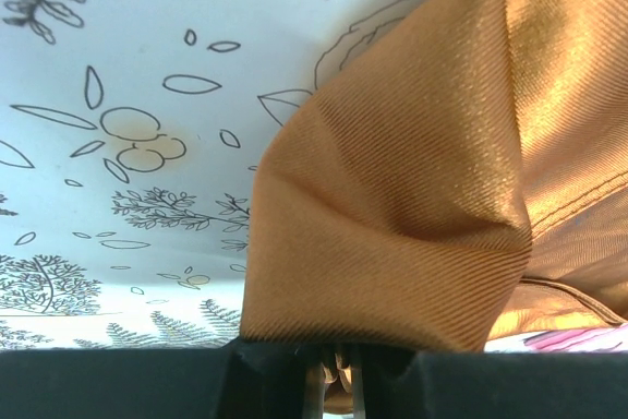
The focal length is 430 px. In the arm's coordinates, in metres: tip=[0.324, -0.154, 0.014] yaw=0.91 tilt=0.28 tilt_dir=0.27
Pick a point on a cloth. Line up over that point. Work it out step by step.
Cloth: at (485, 182)
Spot straight below the gripper: (335, 269)
Offset right in the image ≈ 0.024 m
Offset up in the image ≈ 0.074 m
Image right, in the arm's axes = (cos(yaw), sin(yaw)) = (cos(0.91), sin(0.91)) = (0.614, 0.790)
Image up, in the arm's axes = (-sin(yaw), cos(yaw)) = (-0.790, 0.614)
Move = offset right * image right + offset up * image up = 0.024 * (0.614, 0.790) + 0.074 * (-0.790, 0.614) = (-0.044, 0.064) m
Goal = tip + move = (0.324, -0.154) + (-0.044, 0.064) = (0.280, -0.090) m
Length of the move = sqrt((-0.044)^2 + 0.064^2) = 0.078 m
Lined up before moving (within 0.02 m)? 0.078 >= 0.02, so no
